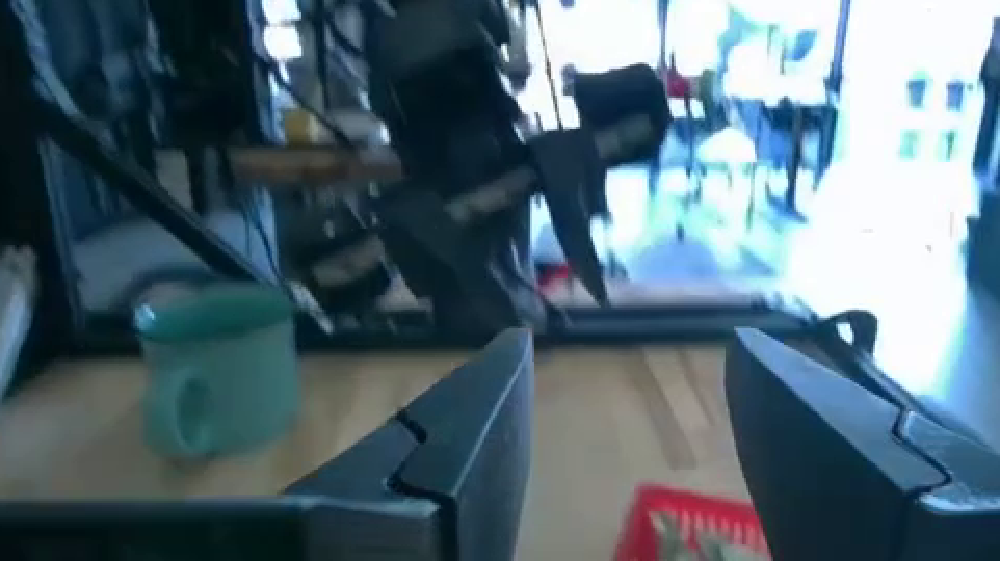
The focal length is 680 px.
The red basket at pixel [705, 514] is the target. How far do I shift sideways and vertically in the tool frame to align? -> 5.6cm right; 20.8cm down
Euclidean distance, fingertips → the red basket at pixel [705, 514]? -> Roughly 29.3cm
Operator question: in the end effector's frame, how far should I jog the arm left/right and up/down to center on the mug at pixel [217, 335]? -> 26.6cm left; 16.5cm down
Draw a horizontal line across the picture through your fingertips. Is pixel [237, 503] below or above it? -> Below
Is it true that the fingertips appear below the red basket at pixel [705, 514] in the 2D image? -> No
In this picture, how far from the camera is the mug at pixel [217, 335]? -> Roughly 47.0cm
